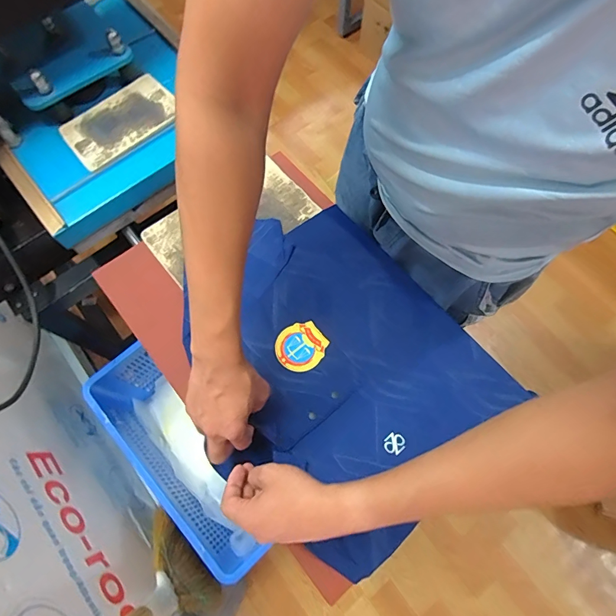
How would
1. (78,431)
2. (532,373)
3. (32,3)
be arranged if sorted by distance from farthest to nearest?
(532,373), (78,431), (32,3)

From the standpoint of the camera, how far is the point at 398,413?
575 millimetres

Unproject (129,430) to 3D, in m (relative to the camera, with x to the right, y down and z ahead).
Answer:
(-0.491, 0.338, 1.075)

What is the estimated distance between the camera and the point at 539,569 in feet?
3.95

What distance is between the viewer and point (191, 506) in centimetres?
102.8

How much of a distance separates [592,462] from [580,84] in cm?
24.2

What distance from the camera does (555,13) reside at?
7.74 inches

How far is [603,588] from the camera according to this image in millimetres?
1152

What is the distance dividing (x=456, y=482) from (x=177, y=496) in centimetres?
91.9

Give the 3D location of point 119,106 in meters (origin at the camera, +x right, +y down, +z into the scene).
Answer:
(-0.337, -0.361, 0.698)

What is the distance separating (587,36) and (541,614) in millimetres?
1505

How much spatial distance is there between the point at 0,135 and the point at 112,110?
18.3cm

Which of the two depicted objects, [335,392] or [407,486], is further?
[335,392]

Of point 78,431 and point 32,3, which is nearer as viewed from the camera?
point 32,3

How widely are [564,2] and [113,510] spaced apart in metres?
1.13

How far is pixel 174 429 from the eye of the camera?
1244 millimetres

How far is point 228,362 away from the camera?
0.43 m

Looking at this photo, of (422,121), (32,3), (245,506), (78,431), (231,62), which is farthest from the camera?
(78,431)

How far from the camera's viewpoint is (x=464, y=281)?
0.54 metres

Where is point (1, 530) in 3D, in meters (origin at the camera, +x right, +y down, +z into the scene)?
(-0.465, 0.338, 0.592)

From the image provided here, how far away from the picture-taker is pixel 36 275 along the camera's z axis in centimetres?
83.3

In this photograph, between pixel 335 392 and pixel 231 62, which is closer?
pixel 231 62

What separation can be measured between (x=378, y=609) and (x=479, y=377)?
3.237ft
